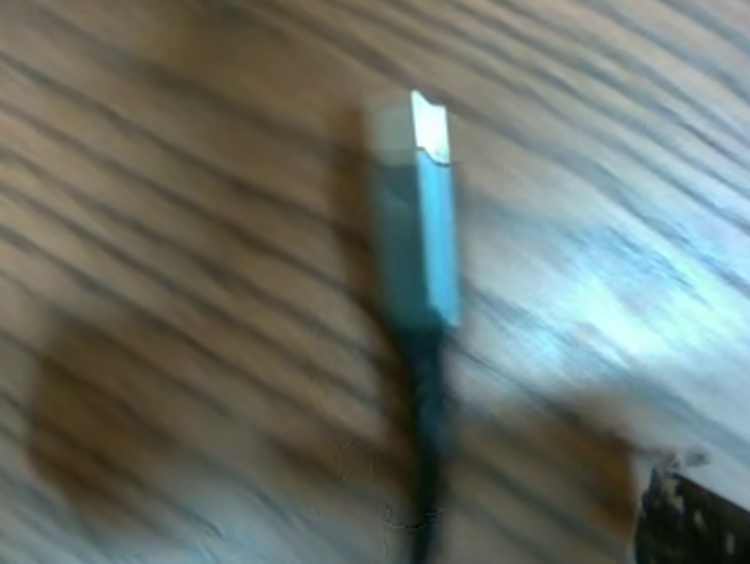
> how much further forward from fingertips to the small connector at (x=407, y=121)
0.031 metres.
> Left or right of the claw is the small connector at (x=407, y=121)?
Right.
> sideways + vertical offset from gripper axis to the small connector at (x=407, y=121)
0.016 metres to the right and 0.045 metres up.
